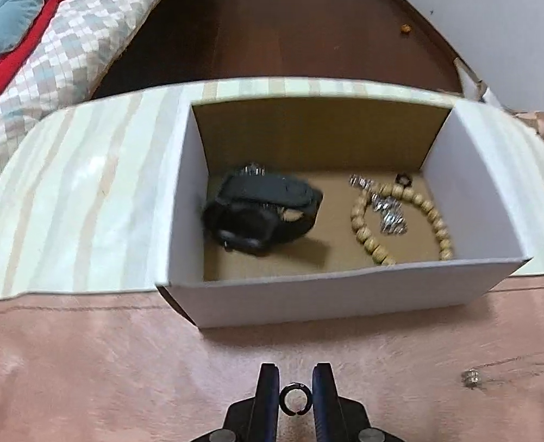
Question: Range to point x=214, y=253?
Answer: 211 mm.

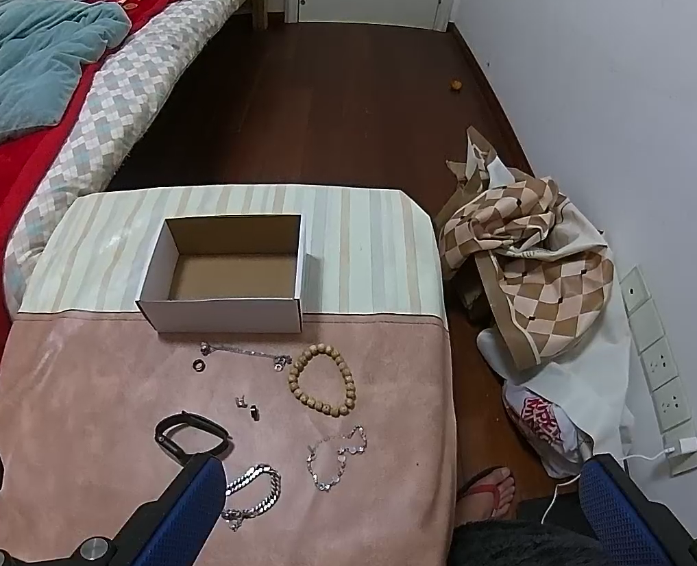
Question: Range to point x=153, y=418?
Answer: 404 mm.

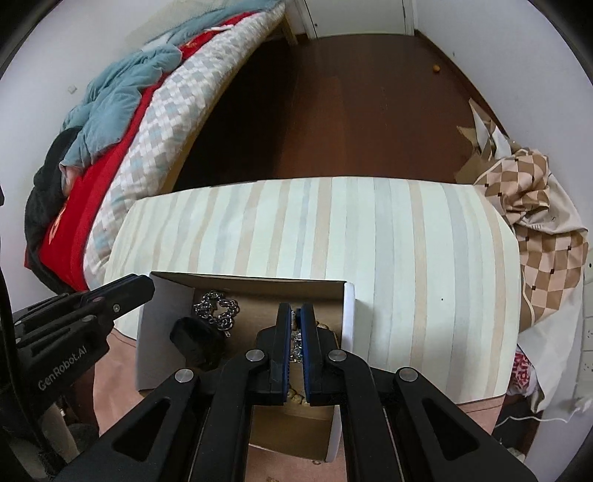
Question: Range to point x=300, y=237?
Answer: 226 mm.

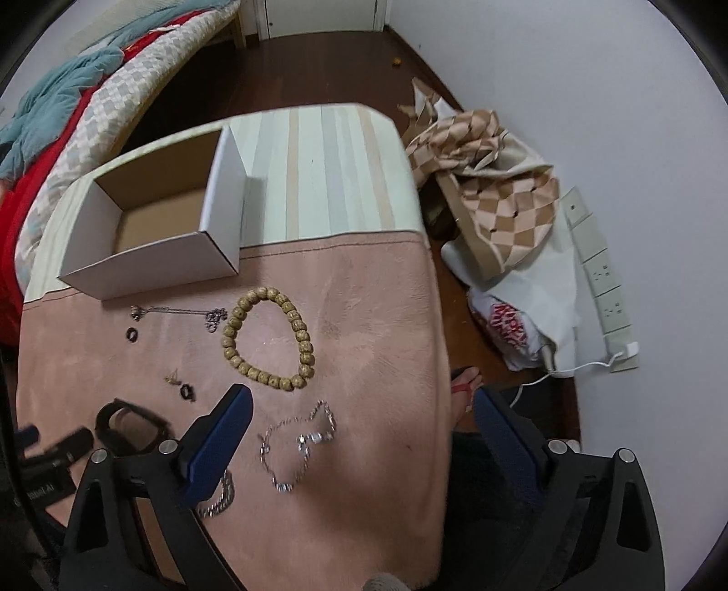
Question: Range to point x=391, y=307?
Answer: 215 mm.

